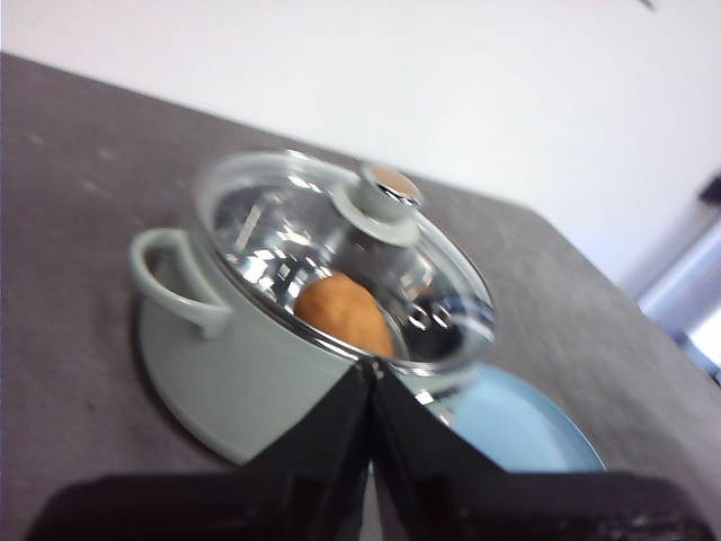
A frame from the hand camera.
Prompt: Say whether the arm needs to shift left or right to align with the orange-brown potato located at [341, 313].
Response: left

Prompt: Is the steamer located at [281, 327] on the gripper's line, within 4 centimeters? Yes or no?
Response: no

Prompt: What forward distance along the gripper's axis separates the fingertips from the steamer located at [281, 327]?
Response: approx. 12.9 centimeters

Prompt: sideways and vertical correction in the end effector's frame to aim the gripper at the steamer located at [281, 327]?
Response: left by 4.7 centimeters and down by 5.1 centimeters

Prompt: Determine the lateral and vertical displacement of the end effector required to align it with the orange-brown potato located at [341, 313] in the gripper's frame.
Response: left by 2.0 centimeters and down by 8.7 centimeters

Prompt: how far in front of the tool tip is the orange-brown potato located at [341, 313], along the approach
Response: approx. 22.0 centimeters

